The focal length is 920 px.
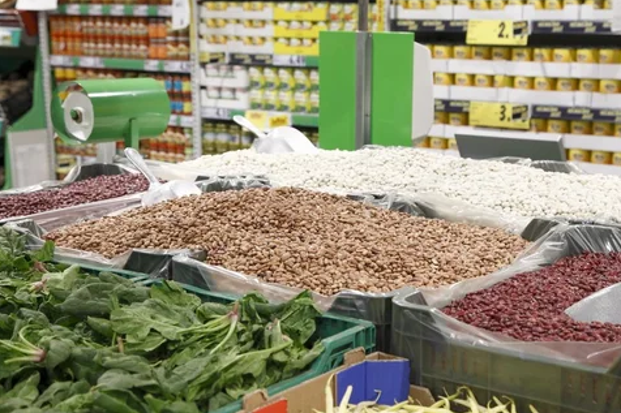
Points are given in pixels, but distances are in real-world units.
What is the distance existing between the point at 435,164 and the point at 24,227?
1.41 meters

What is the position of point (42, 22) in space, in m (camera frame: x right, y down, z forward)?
(-1.86, -1.28, 6.39)

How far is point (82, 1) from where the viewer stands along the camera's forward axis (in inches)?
246

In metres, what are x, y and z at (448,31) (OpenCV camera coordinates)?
(0.80, -1.02, 5.42)

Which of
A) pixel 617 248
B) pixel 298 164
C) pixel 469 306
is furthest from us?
pixel 298 164

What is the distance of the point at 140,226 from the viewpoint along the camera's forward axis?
248 centimetres

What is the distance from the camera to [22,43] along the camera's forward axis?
639cm

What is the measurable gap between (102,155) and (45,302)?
1918mm

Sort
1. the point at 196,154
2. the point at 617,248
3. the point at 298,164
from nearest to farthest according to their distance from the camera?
the point at 617,248
the point at 298,164
the point at 196,154

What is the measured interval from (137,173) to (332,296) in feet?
5.60

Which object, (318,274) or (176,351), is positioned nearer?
(176,351)

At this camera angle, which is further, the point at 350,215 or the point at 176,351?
the point at 350,215

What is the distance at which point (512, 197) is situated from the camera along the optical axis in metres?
2.77

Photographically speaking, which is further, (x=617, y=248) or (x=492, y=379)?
(x=617, y=248)

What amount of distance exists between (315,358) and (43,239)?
1161 mm

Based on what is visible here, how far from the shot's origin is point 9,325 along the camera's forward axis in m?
1.70

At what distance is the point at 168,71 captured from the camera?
589 centimetres

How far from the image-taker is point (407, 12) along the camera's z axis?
514 centimetres

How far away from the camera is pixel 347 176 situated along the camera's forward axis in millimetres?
3131

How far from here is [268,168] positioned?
339cm

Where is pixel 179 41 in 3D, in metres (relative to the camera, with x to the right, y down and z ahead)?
(-0.83, -1.05, 5.87)

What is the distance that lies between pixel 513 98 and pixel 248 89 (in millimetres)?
1648

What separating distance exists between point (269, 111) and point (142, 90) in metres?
2.18
